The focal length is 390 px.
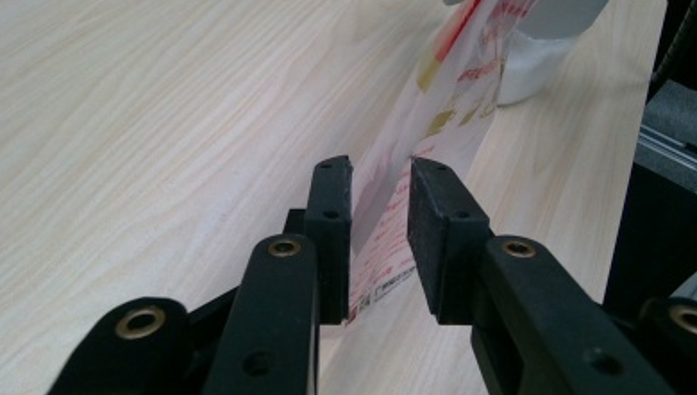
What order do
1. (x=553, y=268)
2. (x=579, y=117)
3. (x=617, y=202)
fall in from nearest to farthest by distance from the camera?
(x=553, y=268) → (x=617, y=202) → (x=579, y=117)

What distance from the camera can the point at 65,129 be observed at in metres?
0.255

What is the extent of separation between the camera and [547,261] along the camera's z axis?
0.070 meters

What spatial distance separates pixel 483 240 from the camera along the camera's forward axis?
3.13 inches

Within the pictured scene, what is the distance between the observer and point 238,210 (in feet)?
0.788

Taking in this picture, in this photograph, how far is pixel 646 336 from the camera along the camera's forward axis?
0.059 m

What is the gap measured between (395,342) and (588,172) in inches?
7.82

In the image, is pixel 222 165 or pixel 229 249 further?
pixel 222 165

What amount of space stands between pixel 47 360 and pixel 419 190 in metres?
0.204

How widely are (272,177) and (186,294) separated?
0.087m

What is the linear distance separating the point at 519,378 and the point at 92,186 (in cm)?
25.5

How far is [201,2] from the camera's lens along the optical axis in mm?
335

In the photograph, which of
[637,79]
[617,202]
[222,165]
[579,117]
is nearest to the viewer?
[222,165]

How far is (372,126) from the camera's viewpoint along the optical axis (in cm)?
28.6

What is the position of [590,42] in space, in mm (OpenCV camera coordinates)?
(236, -152, 369)

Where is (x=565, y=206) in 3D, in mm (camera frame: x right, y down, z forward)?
(153, 6, 269)

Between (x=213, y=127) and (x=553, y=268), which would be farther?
(x=213, y=127)

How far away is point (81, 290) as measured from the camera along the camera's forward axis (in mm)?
207

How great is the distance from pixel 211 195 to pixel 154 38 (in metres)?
0.157

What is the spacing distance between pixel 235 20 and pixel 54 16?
13.9 cm

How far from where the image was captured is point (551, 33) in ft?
0.824

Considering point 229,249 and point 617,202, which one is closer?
point 229,249

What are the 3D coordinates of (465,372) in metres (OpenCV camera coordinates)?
(0.063, 0.094, 0.208)
